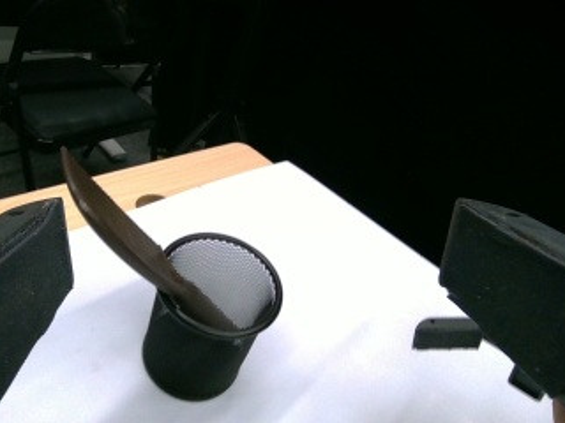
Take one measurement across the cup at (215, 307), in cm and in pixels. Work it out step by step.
Real size ~ 12.5 cm
Endpoints: (194, 398), (232, 238)
Size in pixels = sqrt((232 - 194)**2 + (398 - 238)**2) = 164 px
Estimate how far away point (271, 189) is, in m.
0.552
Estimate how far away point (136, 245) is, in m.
0.201
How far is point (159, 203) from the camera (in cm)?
46.2
